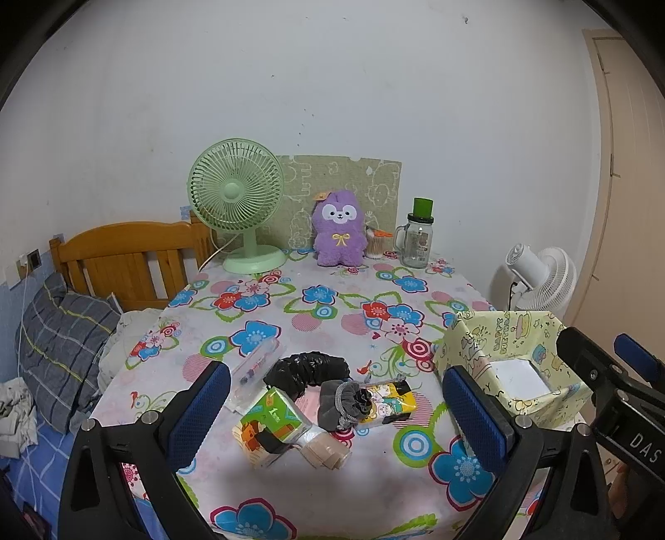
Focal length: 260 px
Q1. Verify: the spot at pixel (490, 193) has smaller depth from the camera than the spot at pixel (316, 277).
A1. No.

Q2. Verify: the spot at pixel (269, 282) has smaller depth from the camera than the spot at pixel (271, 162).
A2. No.

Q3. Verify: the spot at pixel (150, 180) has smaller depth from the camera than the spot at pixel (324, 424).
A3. No.

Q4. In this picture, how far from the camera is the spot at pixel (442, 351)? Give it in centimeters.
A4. About 31.1 cm.

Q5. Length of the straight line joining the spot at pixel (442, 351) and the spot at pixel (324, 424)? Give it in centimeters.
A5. About 17.8 cm.

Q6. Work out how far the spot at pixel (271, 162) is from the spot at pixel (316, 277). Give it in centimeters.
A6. About 28.1 cm.

